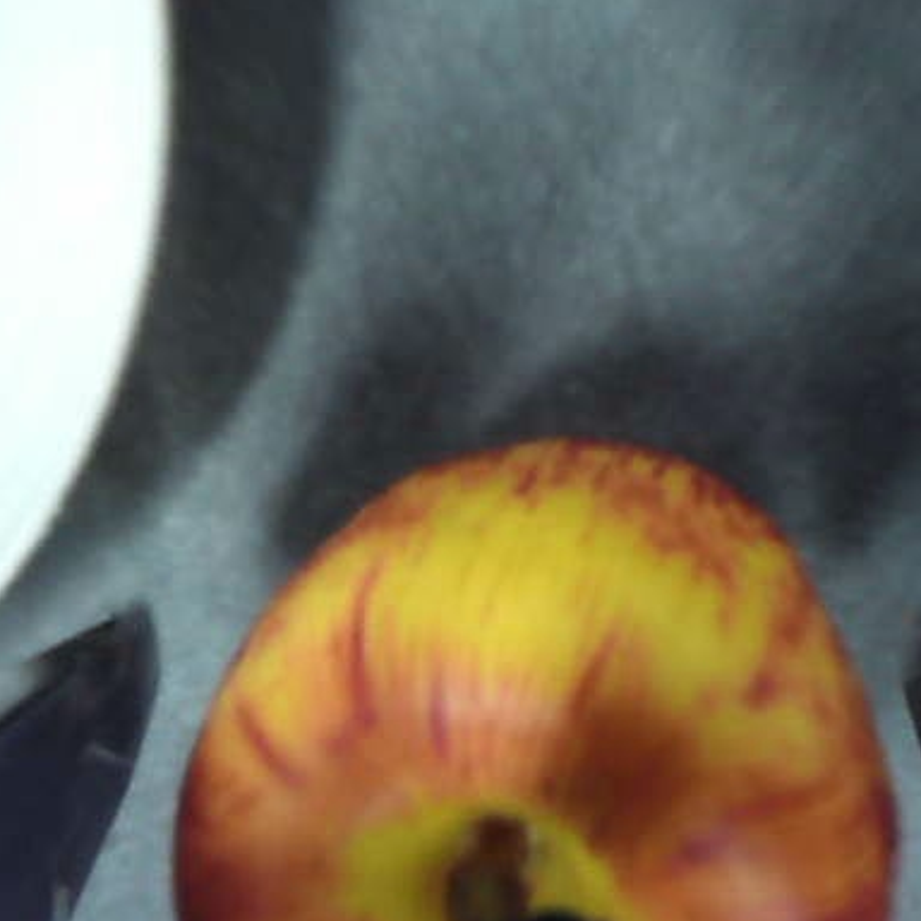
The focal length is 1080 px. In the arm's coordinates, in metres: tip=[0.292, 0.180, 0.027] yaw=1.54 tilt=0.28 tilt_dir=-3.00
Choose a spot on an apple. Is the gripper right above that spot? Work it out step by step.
Apple: at (531, 718)
Where the gripper would land: (536, 637)
Offset right in the image ≈ 0.001 m
Offset up in the image ≈ 0.007 m (as if seen from straight overhead; perspective puts the point's pixel below the landing spot)
Image right, in the arm's axes = (cos(yaw), sin(yaw)) = (cos(1.54), sin(1.54)) = (0.031, 1.000)
Image up, in the arm's axes = (-sin(yaw), cos(yaw)) = (-1.000, 0.031)
Move = offset right × image right + offset up × image up = 0.001 × (0.031, 1.000) + 0.007 × (-1.000, 0.031) = (-0.007, 0.001) m
Target = tip + move = (0.292, 0.180) + (-0.007, 0.001) = (0.285, 0.181) m
Length of the move = √((-0.007)² + 0.001²) = 0.007 m
Lined up (within 0.02 m)? 0.007 < 0.02, so yes
